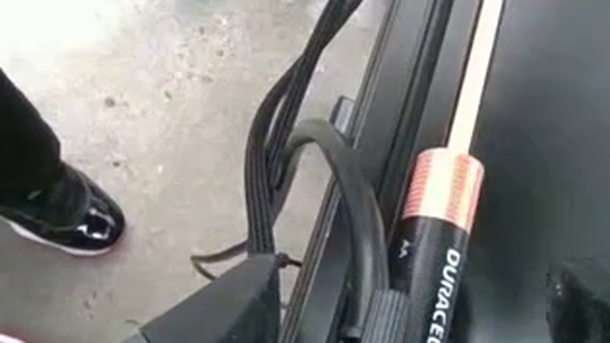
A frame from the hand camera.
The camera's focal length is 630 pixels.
the spot at (498, 90) observed depth ... 15.2 cm
the spot at (111, 6) observed depth ... 101.0 cm
the spot at (552, 210) observed depth ... 14.3 cm
the spot at (607, 225) observed depth ... 14.5 cm
